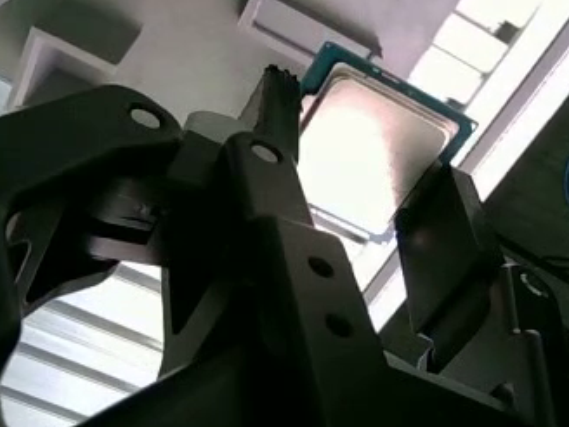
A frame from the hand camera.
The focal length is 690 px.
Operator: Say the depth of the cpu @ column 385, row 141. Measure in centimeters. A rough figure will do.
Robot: approx. 15 centimeters
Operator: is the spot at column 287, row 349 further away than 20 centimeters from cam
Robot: no
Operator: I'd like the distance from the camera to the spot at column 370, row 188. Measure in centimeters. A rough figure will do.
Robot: approx. 16 centimeters
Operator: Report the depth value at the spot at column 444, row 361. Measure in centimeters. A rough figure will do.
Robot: approx. 13 centimeters
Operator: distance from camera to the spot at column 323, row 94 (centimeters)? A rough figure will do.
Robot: approx. 15 centimeters
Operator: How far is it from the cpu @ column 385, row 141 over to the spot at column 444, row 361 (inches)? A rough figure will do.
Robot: approx. 2 inches
